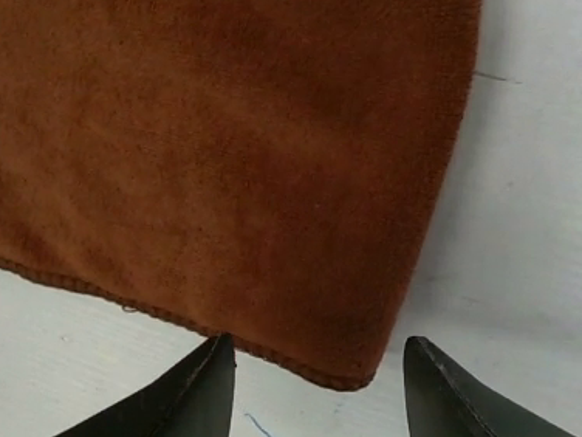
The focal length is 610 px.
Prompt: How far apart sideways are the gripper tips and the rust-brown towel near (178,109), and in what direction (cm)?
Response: Close to 3.8 cm to the left.

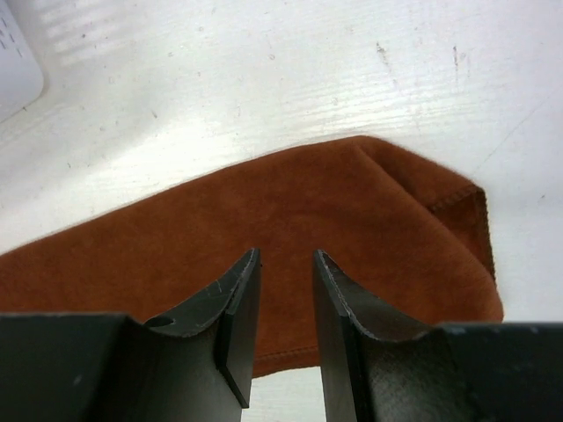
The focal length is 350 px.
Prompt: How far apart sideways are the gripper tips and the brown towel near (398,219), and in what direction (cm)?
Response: Close to 7.0 cm to the right.

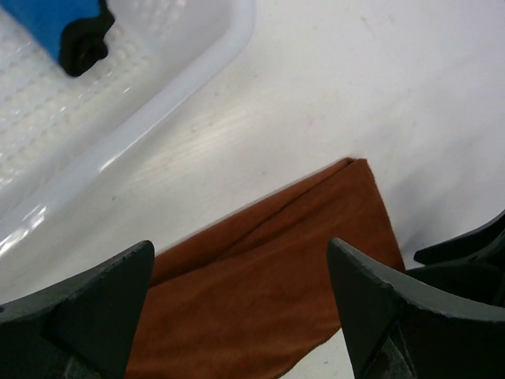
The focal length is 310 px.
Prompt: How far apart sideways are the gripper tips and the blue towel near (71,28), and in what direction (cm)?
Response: Close to 10.3 cm to the left.

